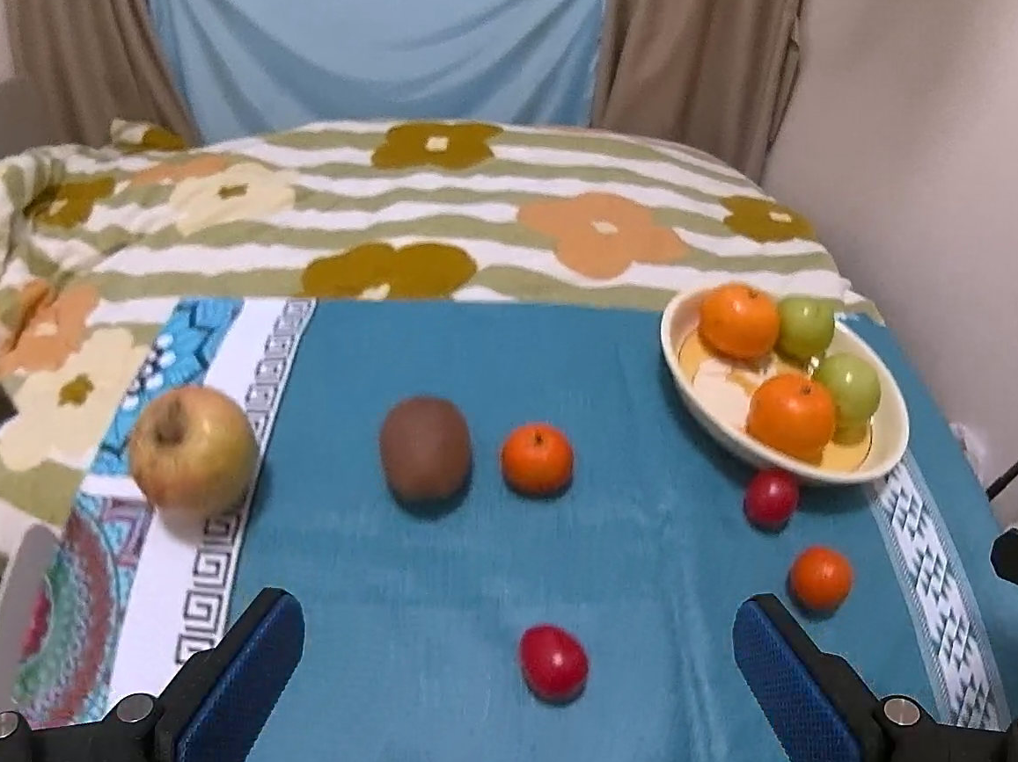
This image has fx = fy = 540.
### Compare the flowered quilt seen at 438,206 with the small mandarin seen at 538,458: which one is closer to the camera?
small mandarin

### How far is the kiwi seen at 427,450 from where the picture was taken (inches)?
10.7

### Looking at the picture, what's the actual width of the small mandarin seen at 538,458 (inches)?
1.5

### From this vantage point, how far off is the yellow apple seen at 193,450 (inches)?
9.0

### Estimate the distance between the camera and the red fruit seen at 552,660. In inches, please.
8.4

